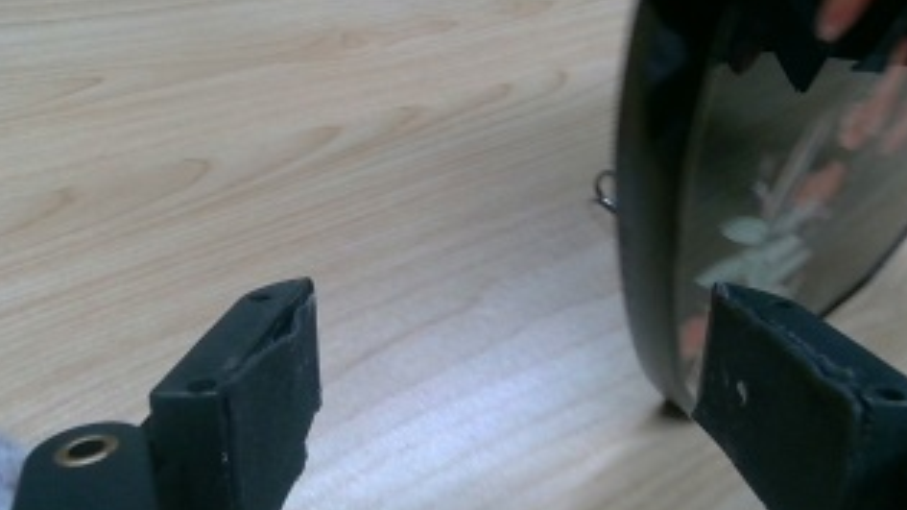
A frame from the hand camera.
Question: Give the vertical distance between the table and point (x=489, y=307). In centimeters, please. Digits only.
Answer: 0.0

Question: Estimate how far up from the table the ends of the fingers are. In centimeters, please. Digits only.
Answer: 5.4

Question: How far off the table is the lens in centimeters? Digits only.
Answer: 14.1

